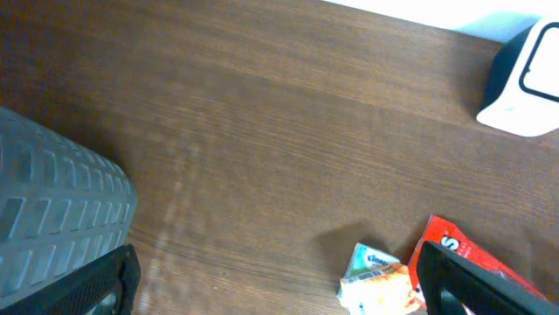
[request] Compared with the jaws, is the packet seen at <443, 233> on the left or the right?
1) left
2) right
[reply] 2
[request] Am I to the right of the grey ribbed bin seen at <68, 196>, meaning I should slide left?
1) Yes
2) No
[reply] 1
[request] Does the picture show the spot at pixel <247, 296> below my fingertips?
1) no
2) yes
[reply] 2
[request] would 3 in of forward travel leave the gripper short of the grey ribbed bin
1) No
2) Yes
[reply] 2
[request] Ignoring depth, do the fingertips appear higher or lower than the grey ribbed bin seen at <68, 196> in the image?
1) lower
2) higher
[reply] 1
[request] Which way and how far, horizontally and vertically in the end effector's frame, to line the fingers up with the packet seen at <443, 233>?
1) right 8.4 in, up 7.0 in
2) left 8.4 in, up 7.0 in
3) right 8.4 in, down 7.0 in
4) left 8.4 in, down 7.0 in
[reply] 3
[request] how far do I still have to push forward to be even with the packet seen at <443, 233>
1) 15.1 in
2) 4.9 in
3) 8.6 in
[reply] 3
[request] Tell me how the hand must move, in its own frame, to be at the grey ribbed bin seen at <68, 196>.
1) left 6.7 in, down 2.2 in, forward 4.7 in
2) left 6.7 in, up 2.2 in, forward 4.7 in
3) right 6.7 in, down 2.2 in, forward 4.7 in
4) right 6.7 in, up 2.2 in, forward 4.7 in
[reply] 1
